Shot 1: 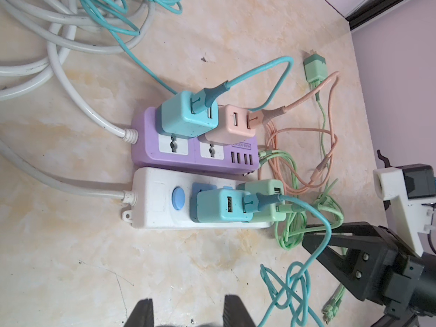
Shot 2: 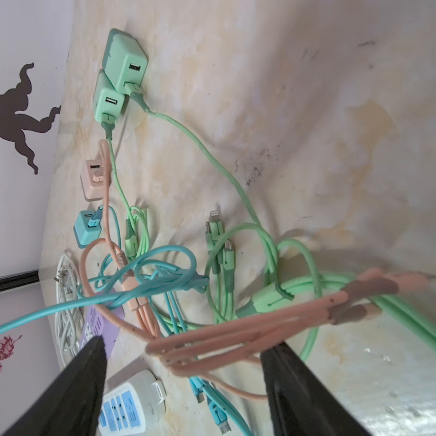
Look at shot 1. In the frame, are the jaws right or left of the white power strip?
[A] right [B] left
[A]
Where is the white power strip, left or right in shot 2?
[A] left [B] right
[A]
